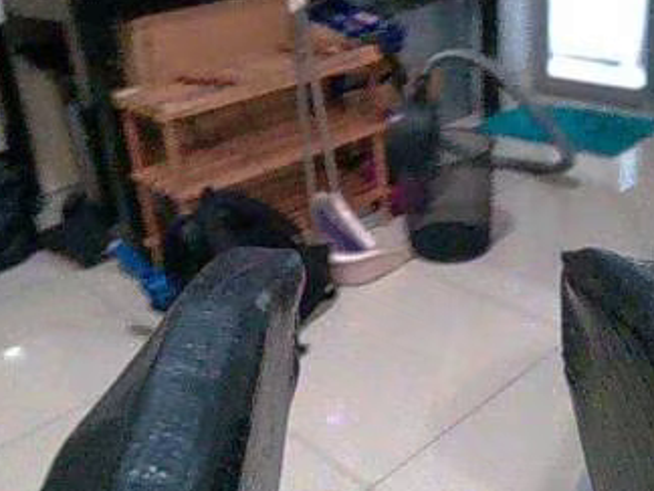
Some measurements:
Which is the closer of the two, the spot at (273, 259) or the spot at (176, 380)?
The spot at (176, 380) is nearer the lens.
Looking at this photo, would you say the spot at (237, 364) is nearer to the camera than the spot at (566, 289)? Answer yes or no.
Yes
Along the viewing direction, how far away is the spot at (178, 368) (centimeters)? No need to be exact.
Somewhere near 7 centimeters.
